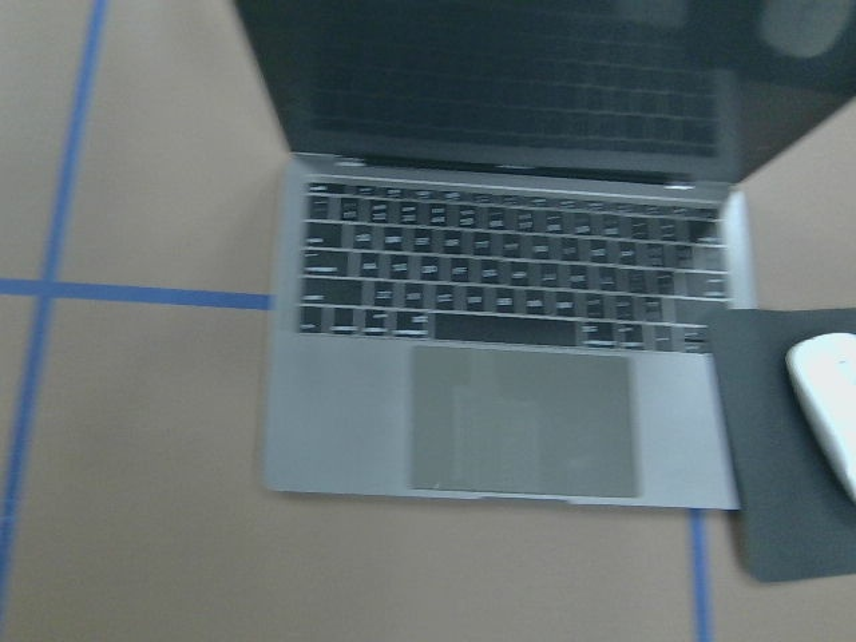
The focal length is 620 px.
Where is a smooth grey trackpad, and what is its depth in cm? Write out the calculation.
Pixel: (510, 420)
Edge pixels: (414, 417), (631, 427)
Apparent span = √((631 − 414)² + (427 − 417)²) = 217 px
Physical span ≈ 13.4 cm
Distance from the camera = focal length × physical span ÷ apparent span = 620 × 13.4 ÷ 217 = 38.3 cm
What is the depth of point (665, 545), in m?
0.37
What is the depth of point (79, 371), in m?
0.36
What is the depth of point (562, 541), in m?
0.36
